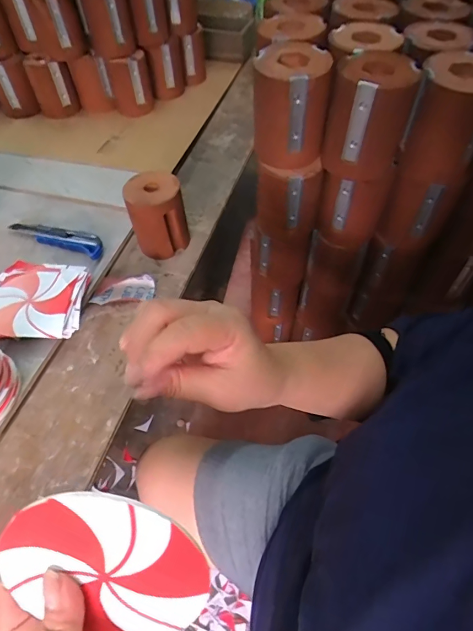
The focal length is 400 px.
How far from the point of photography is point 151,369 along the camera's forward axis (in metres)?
0.210

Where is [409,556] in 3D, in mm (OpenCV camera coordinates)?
(85, 119, 199)

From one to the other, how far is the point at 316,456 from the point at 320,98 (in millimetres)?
399

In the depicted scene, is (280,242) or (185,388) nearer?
(185,388)

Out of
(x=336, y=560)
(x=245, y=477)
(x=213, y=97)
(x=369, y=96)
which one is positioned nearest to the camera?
(x=336, y=560)

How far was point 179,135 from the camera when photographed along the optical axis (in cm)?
75.4

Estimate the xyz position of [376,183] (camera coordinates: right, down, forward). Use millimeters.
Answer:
(156, -148, 452)

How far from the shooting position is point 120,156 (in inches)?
28.53

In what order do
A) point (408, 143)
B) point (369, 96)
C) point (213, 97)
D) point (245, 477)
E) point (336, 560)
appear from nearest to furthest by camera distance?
point (336, 560) → point (369, 96) → point (408, 143) → point (245, 477) → point (213, 97)

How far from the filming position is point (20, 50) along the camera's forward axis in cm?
78.8

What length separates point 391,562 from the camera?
205 mm

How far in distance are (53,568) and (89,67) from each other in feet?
2.838

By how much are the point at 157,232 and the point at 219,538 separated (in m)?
0.409

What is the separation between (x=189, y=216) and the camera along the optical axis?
26.44 inches

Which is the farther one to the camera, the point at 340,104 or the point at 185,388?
the point at 340,104

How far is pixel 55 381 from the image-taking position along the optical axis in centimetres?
49.7

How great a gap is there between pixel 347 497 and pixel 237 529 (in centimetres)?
27.0

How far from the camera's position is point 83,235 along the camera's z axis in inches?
23.32

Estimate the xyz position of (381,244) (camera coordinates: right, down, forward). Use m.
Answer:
(0.190, -0.094, 0.531)

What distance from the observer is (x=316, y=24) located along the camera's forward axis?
0.433m

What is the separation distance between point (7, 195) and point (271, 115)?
485mm

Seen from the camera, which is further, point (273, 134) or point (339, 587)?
point (273, 134)

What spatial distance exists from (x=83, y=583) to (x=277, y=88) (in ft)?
1.390
